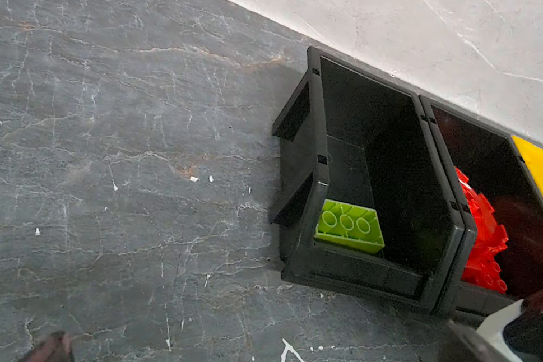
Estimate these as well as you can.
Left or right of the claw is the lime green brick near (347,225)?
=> Right.
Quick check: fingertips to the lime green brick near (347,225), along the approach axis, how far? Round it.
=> 18 cm.
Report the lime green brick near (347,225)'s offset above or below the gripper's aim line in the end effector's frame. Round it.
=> 10 cm down.
